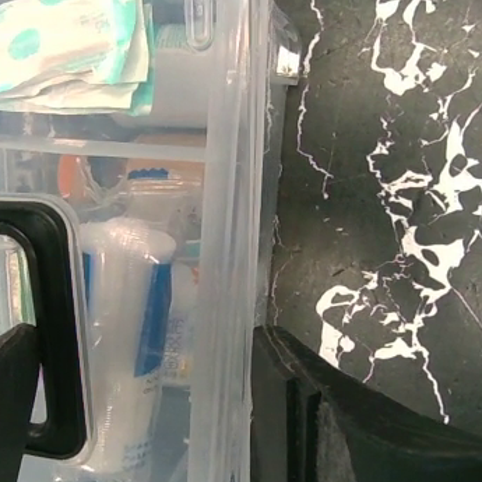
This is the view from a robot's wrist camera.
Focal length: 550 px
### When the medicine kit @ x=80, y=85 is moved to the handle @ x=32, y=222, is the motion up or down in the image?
down

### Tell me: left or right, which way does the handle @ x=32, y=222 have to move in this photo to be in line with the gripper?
right

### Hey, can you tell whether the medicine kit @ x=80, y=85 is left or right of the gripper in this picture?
left

